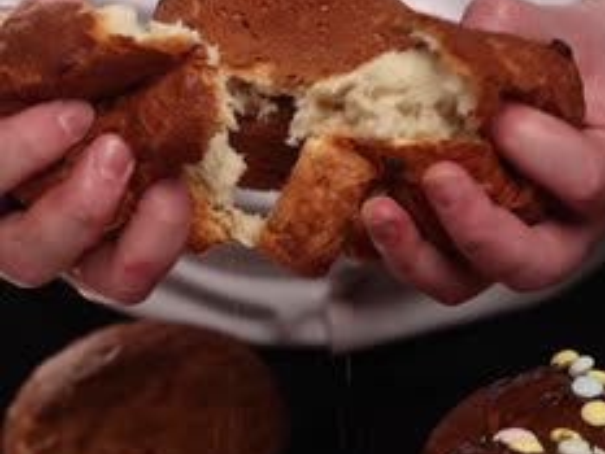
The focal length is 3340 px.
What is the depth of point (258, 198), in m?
1.45
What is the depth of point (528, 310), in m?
1.61
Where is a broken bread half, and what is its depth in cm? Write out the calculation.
Pixel: (349, 99)
Edges: (157, 16), (582, 120)
Size in the image = sqrt((582 - 157)**2 + (120 - 16)**2) = 438 px
Physical size ~ 18.0 cm
Depth = focal length * physical size / size in the image = 3340 * 18.0 / 438 = 137.3 cm
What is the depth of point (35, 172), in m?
1.36
